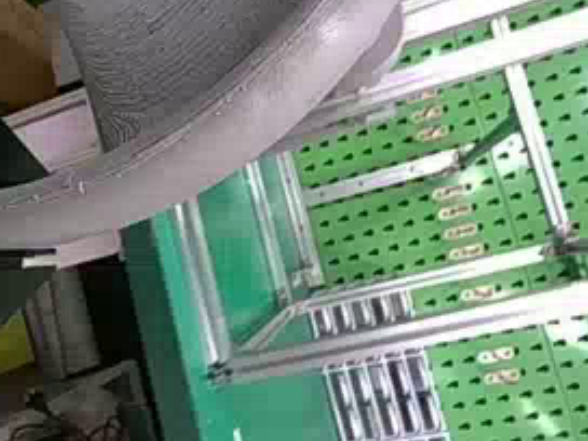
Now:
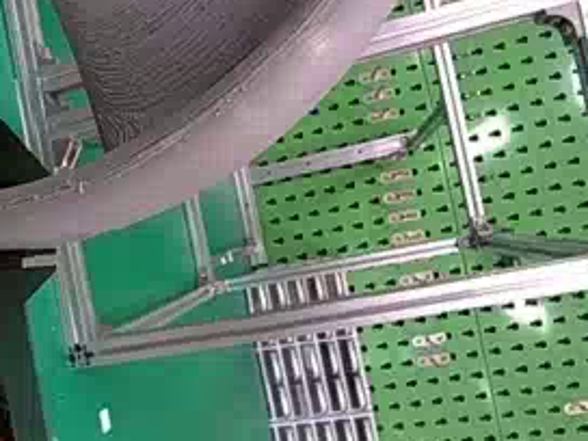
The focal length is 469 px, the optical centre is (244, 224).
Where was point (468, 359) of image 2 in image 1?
[537, 375]
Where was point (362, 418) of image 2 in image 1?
[436, 438]
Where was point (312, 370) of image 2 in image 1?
[381, 391]
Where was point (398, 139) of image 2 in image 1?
[450, 155]
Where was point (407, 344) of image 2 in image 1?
[473, 361]
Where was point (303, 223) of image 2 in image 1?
[358, 243]
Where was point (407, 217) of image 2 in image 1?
[464, 232]
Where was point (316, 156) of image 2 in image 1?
[368, 176]
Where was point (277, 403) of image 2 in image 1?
[347, 426]
